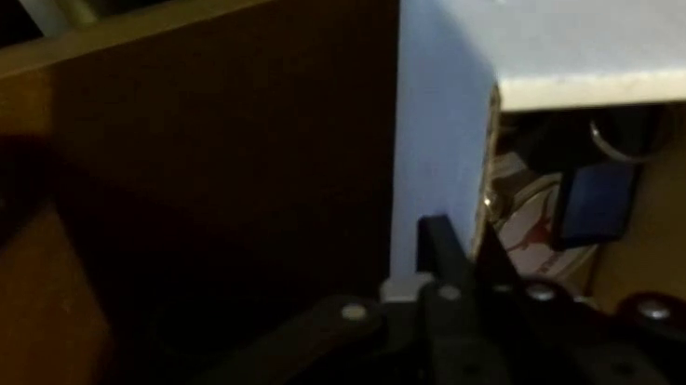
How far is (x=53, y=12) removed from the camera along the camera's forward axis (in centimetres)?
27.8

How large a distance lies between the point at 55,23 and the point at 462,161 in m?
0.20

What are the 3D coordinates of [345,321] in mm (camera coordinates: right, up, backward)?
(0, -22, -116)

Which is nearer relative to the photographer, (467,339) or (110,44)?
(467,339)

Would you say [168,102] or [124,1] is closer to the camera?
[168,102]

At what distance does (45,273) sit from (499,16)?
0.684 ft

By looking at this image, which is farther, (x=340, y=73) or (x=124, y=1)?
(x=124, y=1)

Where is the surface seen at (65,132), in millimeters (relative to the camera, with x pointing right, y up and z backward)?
(-108, 23, -263)

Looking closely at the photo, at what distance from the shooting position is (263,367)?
0.10 m

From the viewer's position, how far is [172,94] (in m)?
0.26

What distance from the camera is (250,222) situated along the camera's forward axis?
33.2 cm

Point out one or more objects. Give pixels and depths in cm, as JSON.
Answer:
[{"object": "shelf board", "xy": [196, 17], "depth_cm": 23.6}]

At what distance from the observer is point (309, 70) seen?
0.26 m

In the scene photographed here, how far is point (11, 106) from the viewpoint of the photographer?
0.25 m

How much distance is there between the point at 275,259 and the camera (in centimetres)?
35.8

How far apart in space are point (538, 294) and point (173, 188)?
20.7cm

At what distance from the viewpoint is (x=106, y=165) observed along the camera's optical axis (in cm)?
28.2

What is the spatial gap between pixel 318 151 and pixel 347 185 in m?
0.03
